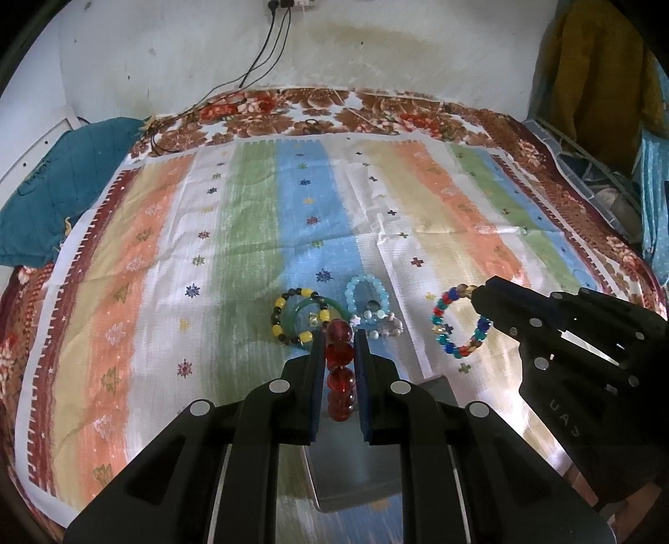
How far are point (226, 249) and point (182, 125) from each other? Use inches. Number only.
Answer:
24.6
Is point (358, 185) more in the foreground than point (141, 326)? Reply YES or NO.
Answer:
NO
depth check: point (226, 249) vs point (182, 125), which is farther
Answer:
point (182, 125)
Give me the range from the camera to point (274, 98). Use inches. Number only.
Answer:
28.2
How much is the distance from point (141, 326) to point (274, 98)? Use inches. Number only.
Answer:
32.2
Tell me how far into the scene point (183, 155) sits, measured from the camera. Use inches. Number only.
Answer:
21.7
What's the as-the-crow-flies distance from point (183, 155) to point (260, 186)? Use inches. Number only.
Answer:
12.5
